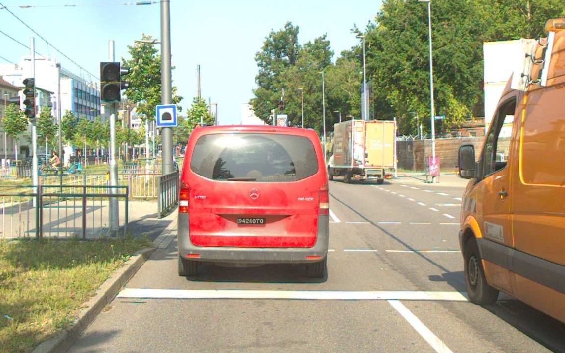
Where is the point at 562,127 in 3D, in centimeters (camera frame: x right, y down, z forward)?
(222, -37, 642)

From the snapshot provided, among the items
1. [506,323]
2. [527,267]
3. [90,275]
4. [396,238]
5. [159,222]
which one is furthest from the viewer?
[159,222]

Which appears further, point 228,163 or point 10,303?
point 228,163

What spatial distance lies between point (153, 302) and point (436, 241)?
7.38m

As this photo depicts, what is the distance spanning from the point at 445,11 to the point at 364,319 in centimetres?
7037

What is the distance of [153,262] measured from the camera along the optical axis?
11.2 metres

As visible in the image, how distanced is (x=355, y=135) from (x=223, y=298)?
30.4 m

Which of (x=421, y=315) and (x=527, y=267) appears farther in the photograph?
(x=421, y=315)

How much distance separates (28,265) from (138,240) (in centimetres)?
304

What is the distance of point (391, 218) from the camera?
63.2 feet

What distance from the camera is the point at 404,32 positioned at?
71.4 metres

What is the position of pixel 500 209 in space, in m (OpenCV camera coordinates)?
(2.08, 0.30, 7.72)

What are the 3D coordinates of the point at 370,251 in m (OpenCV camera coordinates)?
(1.42, 1.16, 13.02)

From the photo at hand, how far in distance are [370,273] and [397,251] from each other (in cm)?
259

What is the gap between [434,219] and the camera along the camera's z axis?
19.2m

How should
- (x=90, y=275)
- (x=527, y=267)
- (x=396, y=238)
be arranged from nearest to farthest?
(x=527, y=267), (x=90, y=275), (x=396, y=238)

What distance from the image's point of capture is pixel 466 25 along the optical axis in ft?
239

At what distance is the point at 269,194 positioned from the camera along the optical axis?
906cm

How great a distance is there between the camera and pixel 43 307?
7.20 meters

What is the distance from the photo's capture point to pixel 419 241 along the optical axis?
14.5 metres

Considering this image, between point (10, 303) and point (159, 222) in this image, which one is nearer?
point (10, 303)

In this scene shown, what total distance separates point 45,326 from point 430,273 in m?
5.72

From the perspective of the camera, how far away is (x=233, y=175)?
9075 millimetres
